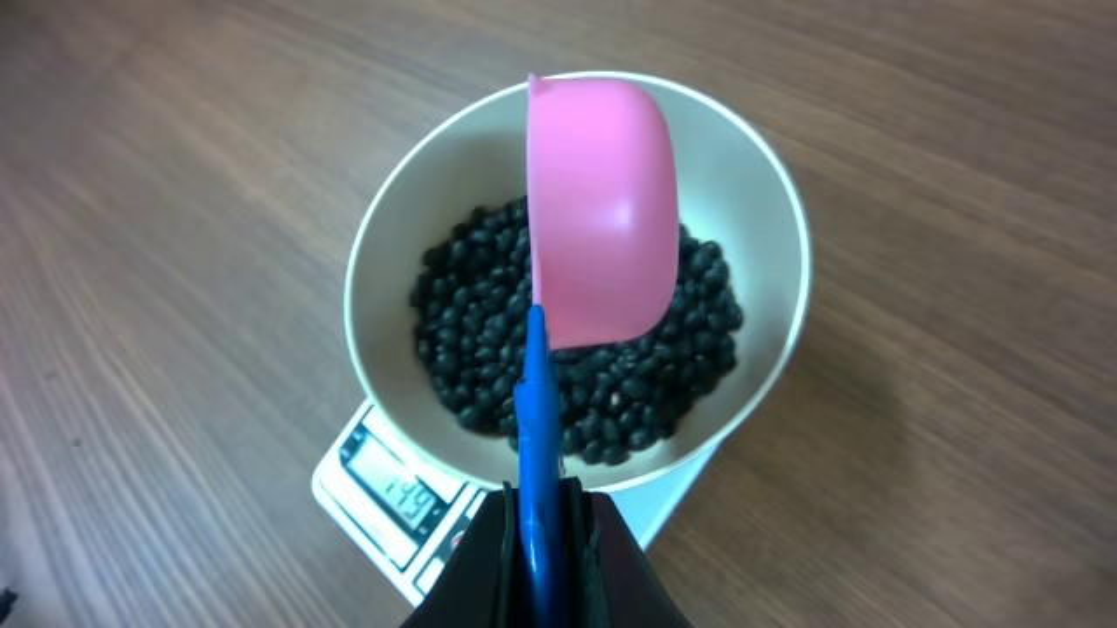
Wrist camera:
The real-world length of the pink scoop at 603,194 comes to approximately six centimetres.
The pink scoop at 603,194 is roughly three centimetres across.
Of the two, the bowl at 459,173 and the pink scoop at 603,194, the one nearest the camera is the pink scoop.
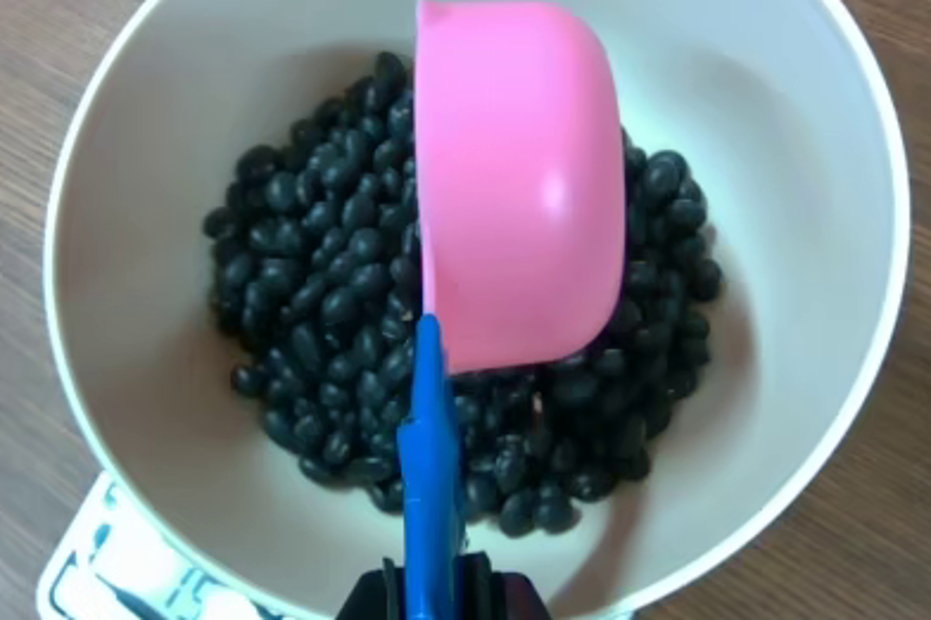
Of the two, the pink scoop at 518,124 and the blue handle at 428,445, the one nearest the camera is the blue handle.
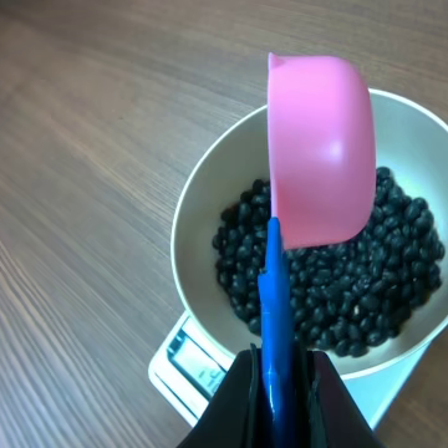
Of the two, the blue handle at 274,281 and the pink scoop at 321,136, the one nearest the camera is the blue handle.
